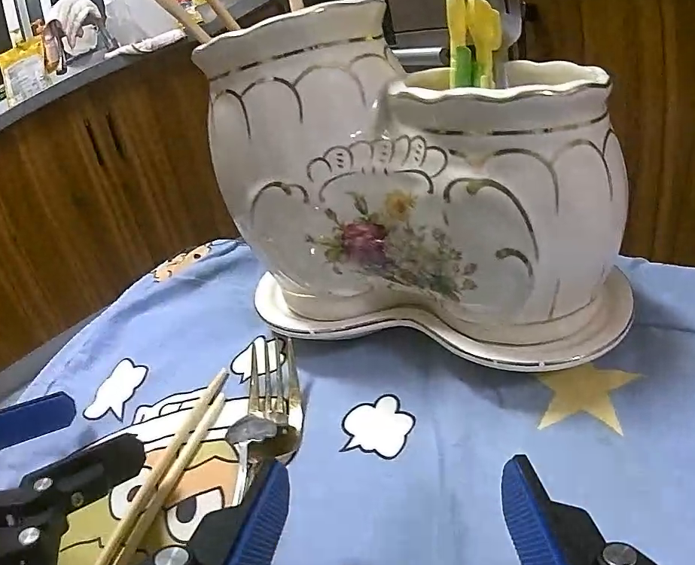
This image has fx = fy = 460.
Depth of the surface at (89, 548) from the viewer? Roughly is fine. Reply in plain English.
Answer: About 15 centimetres from the camera.
Depth of the surface at (26, 316) from the viewer? Roughly is fine. Reply in plain English.
Answer: About 118 centimetres from the camera.
Depth of the surface at (382, 243) from the viewer? Roughly is fine. Reply in plain English.
Answer: About 17 centimetres from the camera.
Depth of the surface at (349, 402) from the viewer? Roughly is fine. Reply in plain English.
Answer: About 19 centimetres from the camera.
Depth of the surface at (108, 487) from the viewer? Roughly is fine. Reply in plain English.
Answer: About 14 centimetres from the camera.
Depth of the surface at (174, 155) from the viewer? Roughly is fine. Reply in plain English.
Answer: About 127 centimetres from the camera.
Range to the surface at (292, 206)? Roughly is fine. Reply in plain English.
Answer: It's 17 centimetres away.
